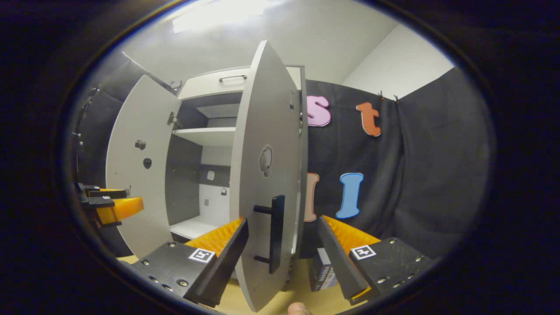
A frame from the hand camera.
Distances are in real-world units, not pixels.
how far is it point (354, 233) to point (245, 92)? 224 mm
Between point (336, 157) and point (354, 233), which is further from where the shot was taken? point (336, 157)
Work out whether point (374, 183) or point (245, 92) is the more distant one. point (374, 183)
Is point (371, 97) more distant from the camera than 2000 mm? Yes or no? no
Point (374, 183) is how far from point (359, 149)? 241 mm
